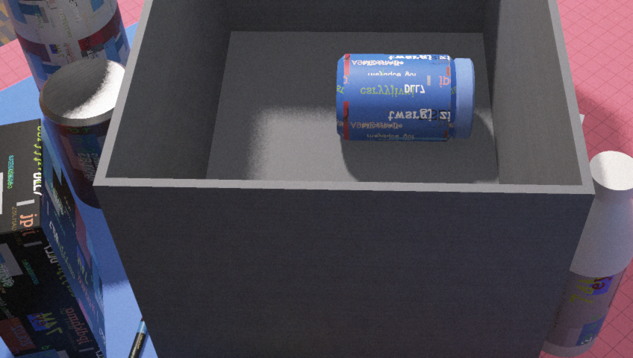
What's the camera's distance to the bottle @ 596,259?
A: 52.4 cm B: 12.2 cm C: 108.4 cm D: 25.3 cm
A: 52.4 cm
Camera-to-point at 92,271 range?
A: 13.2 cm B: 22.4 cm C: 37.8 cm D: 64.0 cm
D: 64.0 cm
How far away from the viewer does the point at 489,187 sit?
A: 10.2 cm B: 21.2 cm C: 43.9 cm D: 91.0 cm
C: 43.9 cm
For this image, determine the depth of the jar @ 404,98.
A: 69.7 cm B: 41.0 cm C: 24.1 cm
A: 69.7 cm
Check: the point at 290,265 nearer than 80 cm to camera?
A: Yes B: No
A: Yes
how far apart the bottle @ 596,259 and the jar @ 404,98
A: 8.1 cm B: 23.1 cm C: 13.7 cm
B: 23.1 cm
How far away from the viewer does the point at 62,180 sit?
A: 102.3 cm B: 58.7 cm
B: 58.7 cm
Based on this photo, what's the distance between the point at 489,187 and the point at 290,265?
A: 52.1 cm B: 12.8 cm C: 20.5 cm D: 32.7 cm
B: 12.8 cm
